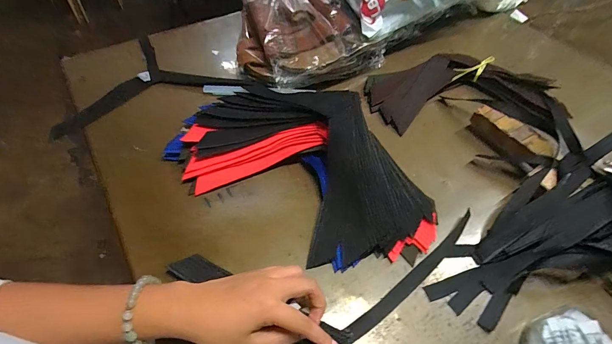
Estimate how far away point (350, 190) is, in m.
0.381
